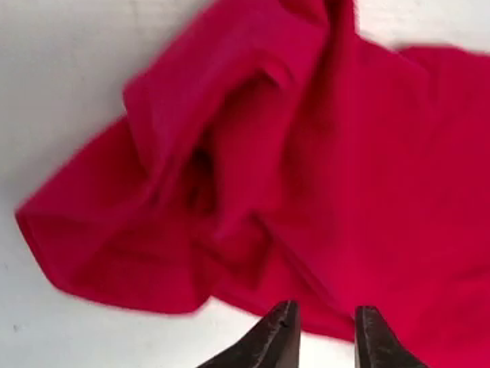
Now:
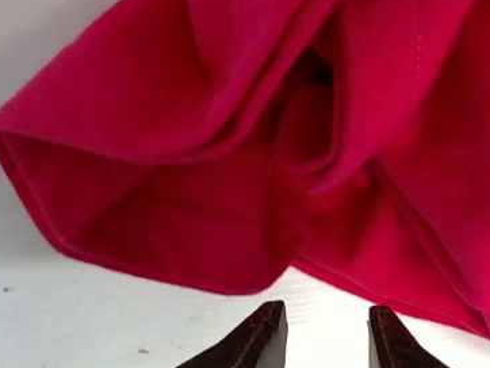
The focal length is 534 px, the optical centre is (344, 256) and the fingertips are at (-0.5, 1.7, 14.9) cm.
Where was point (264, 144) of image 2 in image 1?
[187, 213]
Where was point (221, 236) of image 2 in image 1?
[163, 276]
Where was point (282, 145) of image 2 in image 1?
[197, 213]
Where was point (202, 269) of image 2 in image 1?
[153, 300]
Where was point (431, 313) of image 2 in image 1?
[319, 328]
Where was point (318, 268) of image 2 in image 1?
[233, 297]
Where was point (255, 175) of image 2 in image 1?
[183, 234]
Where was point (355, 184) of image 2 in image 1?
[254, 238]
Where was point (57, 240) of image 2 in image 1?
[58, 282]
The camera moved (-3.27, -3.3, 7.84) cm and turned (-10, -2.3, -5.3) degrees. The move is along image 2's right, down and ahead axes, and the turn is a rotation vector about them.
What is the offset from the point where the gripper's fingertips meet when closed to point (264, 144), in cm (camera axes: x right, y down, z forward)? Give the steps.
Same point in image 1: (187, 213)
Lens distortion: small
With the camera's turn undone = (187, 213) rotated by (10, 2.3, 5.3) degrees = (214, 104)
Disparity in x = 214 - 264 = -50 px
Pixels from centre = 214 - 344 = -130 px
Depth = (focal length * move right - pixels from centre * move ahead) / disparity = (534 * (-3.27) - (-130) * 7.84) / (-50) = (-1746.18 - (-1019.2)) / (-50) = -726.98 / (-50) = 14.5 cm
Right of the camera = (x - centre x) * depth / focal length = (264 - 344) * 14.5 / 534 = -2.2 cm
Down from the camera = (y - centre y) * depth / focal length = (144 - 256) * 14.5 / 534 = -3.0 cm
From the fingertips = (right, down, depth) - fingertips = (-2.2, -3.0, 14.5) - (-0.5, 1.7, 14.9) = (-1.7, -4.7, -0.4) cm
Between the fingers? no
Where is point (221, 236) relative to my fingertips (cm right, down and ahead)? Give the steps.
Same point in image 1: (163, 276)
Lens distortion: small
With the camera's turn undone = (163, 276) rotated by (10, 2.3, 5.3) degrees = (188, 167)
Disparity in y = 167 - 236 = -69 px
Pixels from centre = 167 - 256 = -89 px
Depth = (focal length * move down - pixels from centre * move ahead) / disparity = (534 * (-3.3) - (-89) * 7.84) / (-69) = (-1762.2 - (-697.76)) / (-69) = -1064.44 / (-69) = 15.4 cm
Right of the camera = (x - centre x) * depth / focal length = (221 - 344) * 15.4 / 534 = -3.5 cm
Down from the camera = (y - centre y) * depth / focal length = (236 - 256) * 15.4 / 534 = -0.6 cm
From the fingertips = (right, down, depth) - fingertips = (-3.5, -0.6, 15.4) - (-0.5, 1.7, 14.9) = (-3.0, -2.3, 0.5) cm
Between the fingers? no
